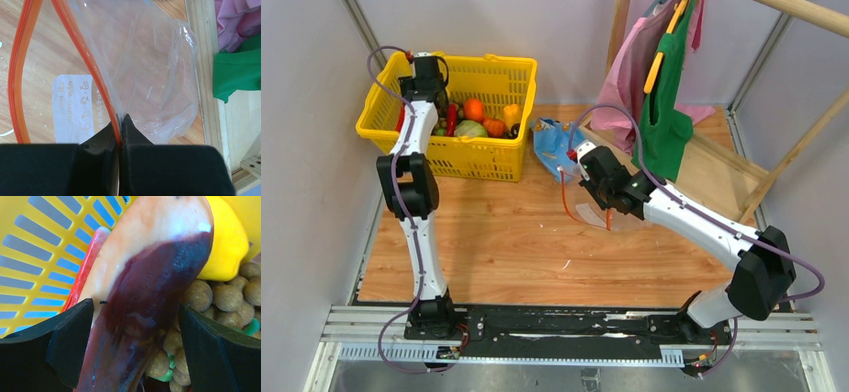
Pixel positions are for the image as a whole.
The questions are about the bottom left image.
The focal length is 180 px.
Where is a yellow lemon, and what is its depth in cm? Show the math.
Location: (225, 239)
Endpoints: (222, 280), (226, 202)
Size in the image = √((226 − 222)² + (280 − 202)²) = 78 px
True size ≈ 6.6 cm
Distance from the camera = focal length × true size / size in the image = 180 × 6.6 / 78 = 15.2 cm
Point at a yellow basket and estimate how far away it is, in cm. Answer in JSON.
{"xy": [31, 239], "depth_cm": 13.3}
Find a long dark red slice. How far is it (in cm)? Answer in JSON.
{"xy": [142, 291], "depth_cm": 12.8}
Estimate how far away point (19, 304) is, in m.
0.154
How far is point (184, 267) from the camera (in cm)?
12.1
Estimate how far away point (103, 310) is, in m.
0.142
